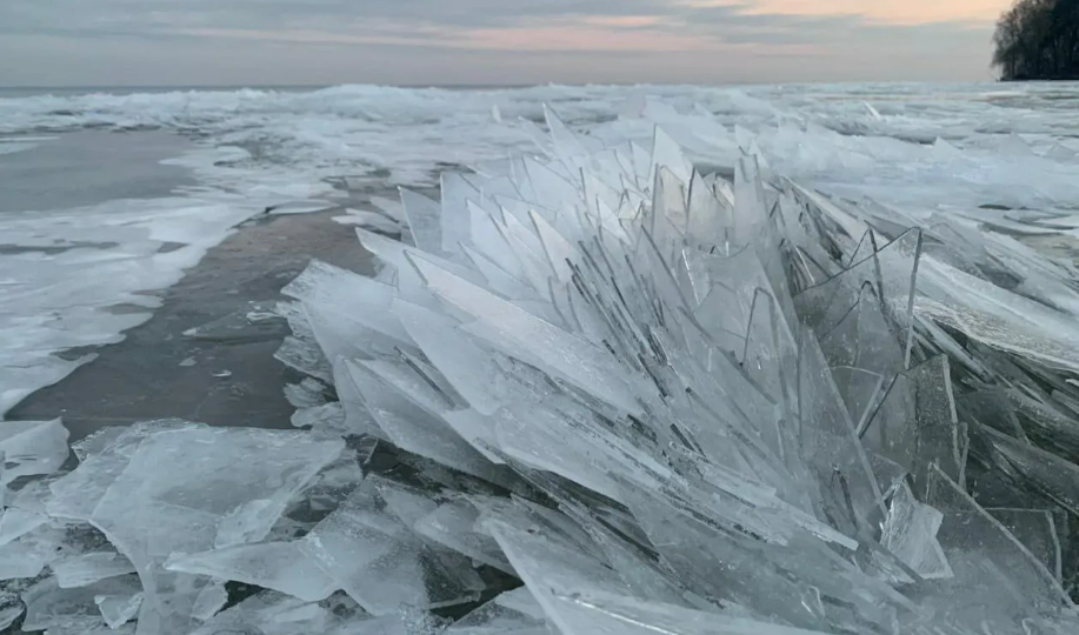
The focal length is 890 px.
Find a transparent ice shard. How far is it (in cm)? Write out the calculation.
Pixel: (532, 336)
Opposite edges: (414, 261), (638, 407)
Apparent size = √((638 − 414)² + (407 − 261)²) = 267 px
Real size ≈ 48.0 cm
Depth = focal length × real size / apparent size = 890 × 48.0 / 267 = 160.0 cm
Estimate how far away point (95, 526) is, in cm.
150.1
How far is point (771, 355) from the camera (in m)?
1.487
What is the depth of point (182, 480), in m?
1.605
